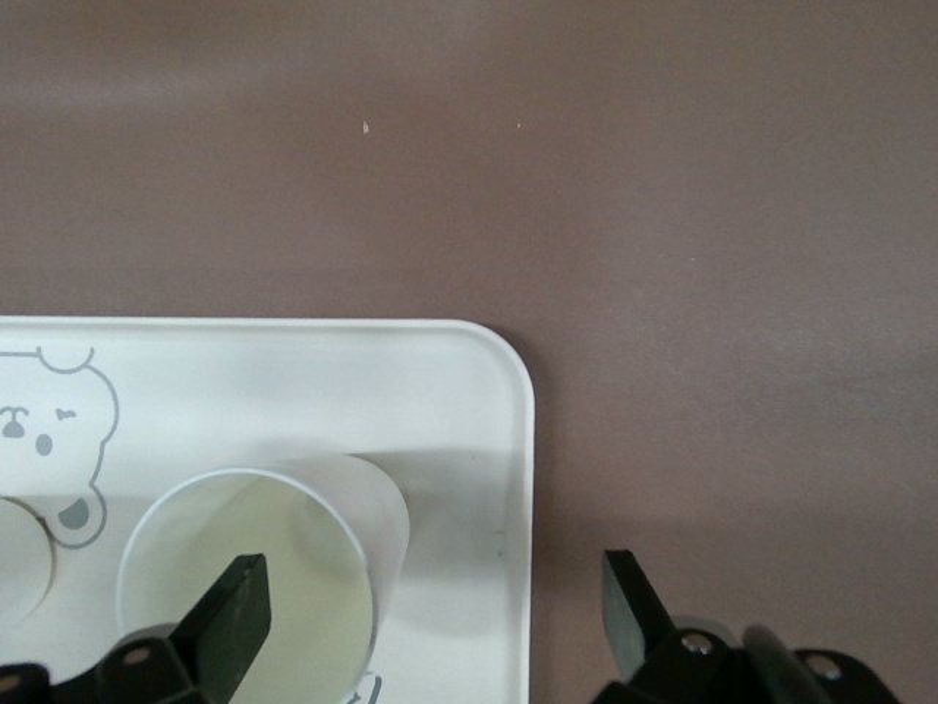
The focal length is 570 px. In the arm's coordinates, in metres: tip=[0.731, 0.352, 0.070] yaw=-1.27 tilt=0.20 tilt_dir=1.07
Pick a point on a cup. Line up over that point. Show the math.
Cup: pixel (327, 602)
Where the gripper would land: (467, 506)
Gap right in the picture ~ -0.056 m
Gap up in the picture ~ -0.036 m
Picture right, in the arm's axes = (cos(yaw), sin(yaw)) = (cos(-1.27), sin(-1.27)) = (0.296, -0.955)
Picture up, in the arm's axes = (-sin(yaw), cos(yaw)) = (0.955, 0.296)
Move = gap right * picture right + gap up * picture up = -0.056 * (0.296, -0.955) + (-0.036) * (0.955, 0.296) = (-0.051, 0.043) m
Goal = tip + move = (0.731, 0.352) + (-0.051, 0.043) = (0.680, 0.395) m
Distance to move = sqrt((-0.051)**2 + 0.043**2) = 0.067 m
Lined up before the move (within 0.02 m)? 0.067 >= 0.02, so no
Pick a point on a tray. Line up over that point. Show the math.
Tray: pixel (141, 404)
Where the gripper would land: (467, 506)
Gap right in the picture ~ -0.146 m
Gap up in the picture ~ 0.042 m
Picture right, in the arm's axes = (cos(yaw), sin(yaw)) = (cos(-1.27), sin(-1.27)) = (0.296, -0.955)
Picture up, in the arm's axes = (-sin(yaw), cos(yaw)) = (0.955, 0.296)
Move = gap right * picture right + gap up * picture up = -0.146 * (0.296, -0.955) + 0.042 * (0.955, 0.296) = (-0.003, 0.152) m
Goal = tip + move = (0.731, 0.352) + (-0.003, 0.152) = (0.728, 0.504) m
Distance to move = sqrt((-0.003)**2 + 0.152**2) = 0.152 m
Lined up before the move (within 0.02 m)? 0.152 >= 0.02, so no
